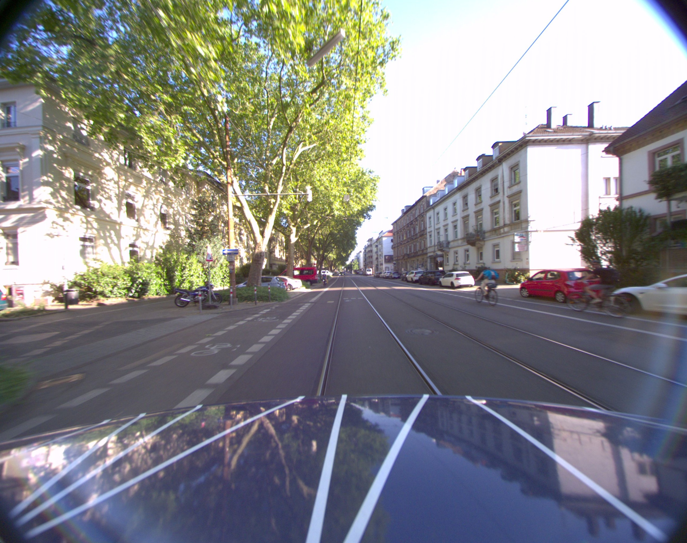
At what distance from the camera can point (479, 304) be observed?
1128cm

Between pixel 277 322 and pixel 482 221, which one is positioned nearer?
pixel 277 322

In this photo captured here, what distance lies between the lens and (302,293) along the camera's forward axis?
68.3 ft

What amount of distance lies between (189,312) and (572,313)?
15.7m

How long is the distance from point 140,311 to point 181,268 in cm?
784

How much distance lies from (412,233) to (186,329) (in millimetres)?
51160

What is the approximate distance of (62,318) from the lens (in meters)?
10.1

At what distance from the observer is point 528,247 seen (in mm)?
20451

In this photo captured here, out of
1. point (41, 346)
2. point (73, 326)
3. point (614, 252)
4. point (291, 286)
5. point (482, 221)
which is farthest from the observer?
point (482, 221)

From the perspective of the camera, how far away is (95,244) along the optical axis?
52.1 feet

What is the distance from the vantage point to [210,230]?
76.0 ft

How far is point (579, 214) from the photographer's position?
20.3 metres

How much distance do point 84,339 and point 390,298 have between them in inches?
504

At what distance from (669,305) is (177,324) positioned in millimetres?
15707

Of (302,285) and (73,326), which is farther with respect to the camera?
(302,285)

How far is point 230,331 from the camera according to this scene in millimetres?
7429

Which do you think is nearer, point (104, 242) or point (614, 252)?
point (614, 252)

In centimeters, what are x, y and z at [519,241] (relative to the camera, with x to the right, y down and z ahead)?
(1485, -275, 2047)

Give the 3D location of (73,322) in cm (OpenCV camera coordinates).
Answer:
(-1067, 189, 949)

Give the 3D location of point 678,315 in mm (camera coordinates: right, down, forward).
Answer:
(9587, 1188, 6938)

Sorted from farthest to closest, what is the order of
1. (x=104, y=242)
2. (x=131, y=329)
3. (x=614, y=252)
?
(x=104, y=242) → (x=614, y=252) → (x=131, y=329)

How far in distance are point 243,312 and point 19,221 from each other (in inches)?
557

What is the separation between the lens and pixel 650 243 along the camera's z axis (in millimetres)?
11310
